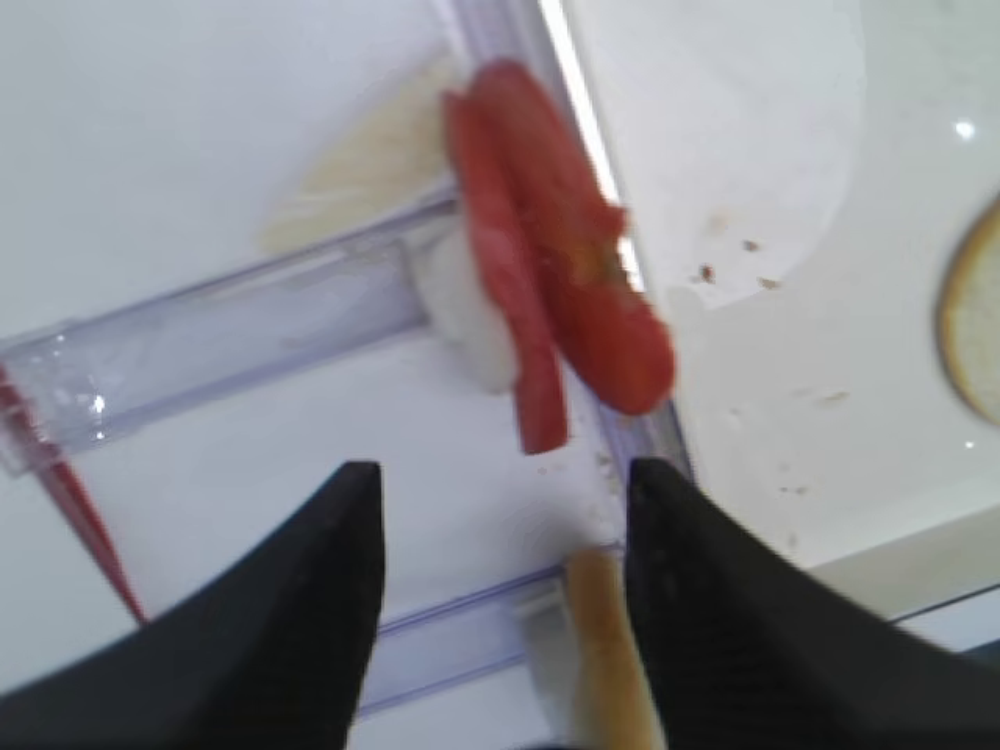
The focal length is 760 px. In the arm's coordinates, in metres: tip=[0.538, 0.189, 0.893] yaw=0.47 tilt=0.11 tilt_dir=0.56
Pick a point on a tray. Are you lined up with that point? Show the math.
Tray: at (735, 203)
Spot straight below the gripper: (471, 355)
Error right in the image ≈ 0.082 m
Error up in the image ≈ 0.026 m
Image right, in the arm's axes = (cos(yaw), sin(yaw)) = (cos(0.47), sin(0.47)) = (0.892, 0.453)
Image up, in the arm's axes = (-sin(yaw), cos(yaw)) = (-0.453, 0.892)
Move = error right · image right + error up · image up = 0.082 · (0.892, 0.453) + 0.026 · (-0.453, 0.892) = (0.061, 0.060) m
Goal = tip + move = (0.538, 0.189) + (0.061, 0.060) = (0.599, 0.249) m
Length of the move = √(0.061² + 0.060²) = 0.086 m
Lined up (within 0.02 m)? 0.086 ≥ 0.02, so no
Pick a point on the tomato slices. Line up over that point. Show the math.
Tomato slices: at (555, 321)
Spot straight below the gripper: (471, 355)
Error right in the image ≈ 0.021 m
Error up in the image ≈ 0.007 m
Image right, in the arm's axes = (cos(yaw), sin(yaw)) = (cos(0.47), sin(0.47)) = (0.892, 0.453)
Image up, in the arm's axes = (-sin(yaw), cos(yaw)) = (-0.453, 0.892)
Move = error right · image right + error up · image up = 0.021 · (0.892, 0.453) + 0.007 · (-0.453, 0.892) = (0.016, 0.016) m
Goal = tip + move = (0.538, 0.189) + (0.016, 0.016) = (0.554, 0.205) m
Length of the move = √(0.016² + 0.016²) = 0.023 m
Lined up before moving (within 0.02 m)? 0.023 ≥ 0.02, so no
